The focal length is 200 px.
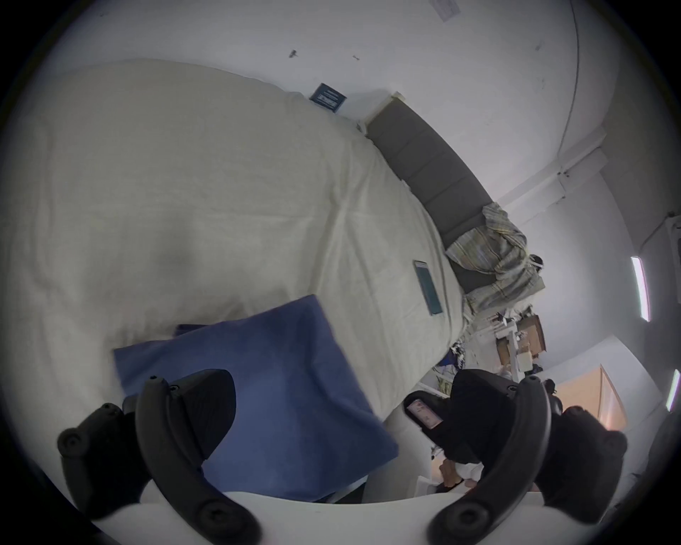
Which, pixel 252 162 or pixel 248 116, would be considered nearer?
pixel 252 162

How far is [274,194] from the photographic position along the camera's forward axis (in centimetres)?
31.8

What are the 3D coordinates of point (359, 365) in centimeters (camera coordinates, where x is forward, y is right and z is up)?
(28.3, 2.7, -14.0)

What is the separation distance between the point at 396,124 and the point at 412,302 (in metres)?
0.934

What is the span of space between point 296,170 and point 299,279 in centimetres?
25.2

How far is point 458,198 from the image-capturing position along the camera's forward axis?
0.687 m

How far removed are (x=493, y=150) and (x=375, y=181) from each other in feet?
7.218

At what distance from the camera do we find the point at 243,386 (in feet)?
0.547

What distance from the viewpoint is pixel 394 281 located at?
0.445 metres

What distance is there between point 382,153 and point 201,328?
3.517 feet

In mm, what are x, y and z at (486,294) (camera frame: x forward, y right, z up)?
(615, 534, -79)

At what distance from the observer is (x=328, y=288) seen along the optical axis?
1.020 feet

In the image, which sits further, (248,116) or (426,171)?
(426,171)

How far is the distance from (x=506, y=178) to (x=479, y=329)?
2.376 metres

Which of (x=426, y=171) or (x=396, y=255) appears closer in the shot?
(x=396, y=255)

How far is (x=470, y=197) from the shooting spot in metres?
0.649

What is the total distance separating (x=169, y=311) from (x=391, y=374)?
339mm

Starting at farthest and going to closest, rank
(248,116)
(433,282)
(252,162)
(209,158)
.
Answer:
(433,282) > (248,116) > (252,162) > (209,158)

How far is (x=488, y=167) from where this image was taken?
1895 millimetres

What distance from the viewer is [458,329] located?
59.0cm

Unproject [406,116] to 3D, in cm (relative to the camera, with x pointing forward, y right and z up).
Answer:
(80.3, 33.6, 80.3)

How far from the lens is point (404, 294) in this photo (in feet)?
1.486

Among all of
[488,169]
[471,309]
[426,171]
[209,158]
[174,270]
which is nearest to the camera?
[174,270]
